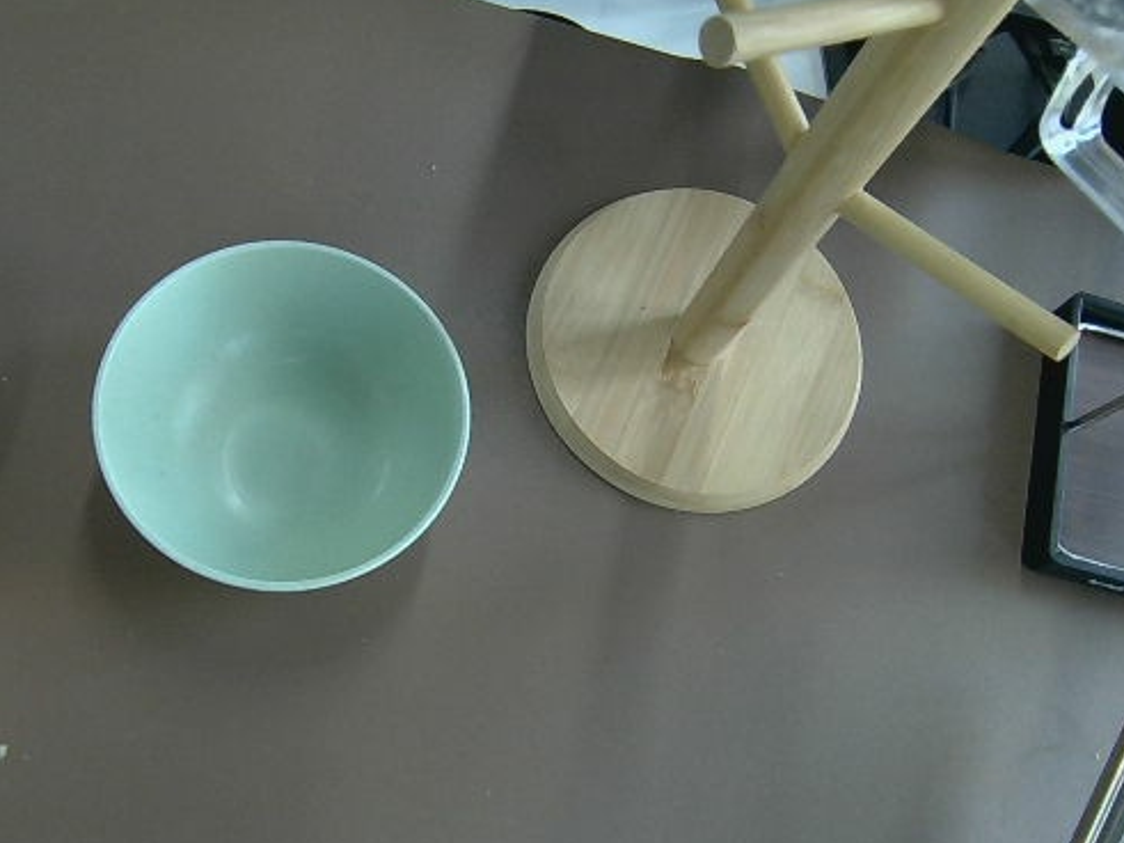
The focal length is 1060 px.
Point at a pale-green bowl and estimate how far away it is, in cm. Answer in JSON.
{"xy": [285, 406], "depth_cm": 43.1}
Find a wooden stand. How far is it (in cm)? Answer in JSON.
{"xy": [692, 331], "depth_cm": 43.5}
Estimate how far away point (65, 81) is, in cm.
46.8
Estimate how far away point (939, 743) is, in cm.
43.8
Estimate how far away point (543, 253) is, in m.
0.47
